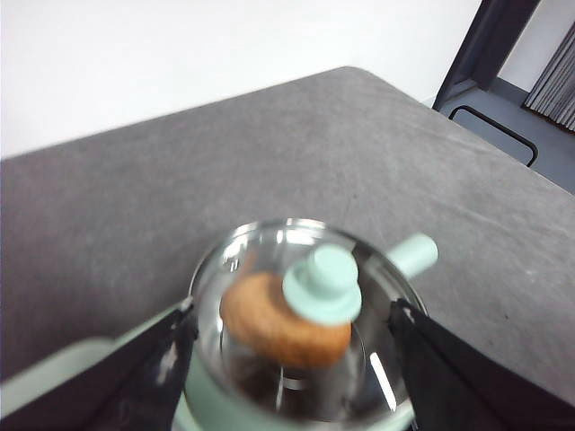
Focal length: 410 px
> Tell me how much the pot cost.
Can't tell from the photo.
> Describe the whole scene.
A round pot with pale mint-green parts and a shiny metal rim sits on a dark grey surface, with an orange-brown item visible inside it. The dark fingers of a gripper reach in from the bottom edge on either side of the pot. A white area lies beyond the surface, with a dark metal loop near the upper right.
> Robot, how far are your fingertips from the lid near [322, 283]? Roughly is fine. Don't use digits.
Eleven centimetres
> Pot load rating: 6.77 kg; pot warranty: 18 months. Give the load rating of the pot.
The pot's load rating is 6.77 kg.
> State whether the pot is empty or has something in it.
The pot has something in it.
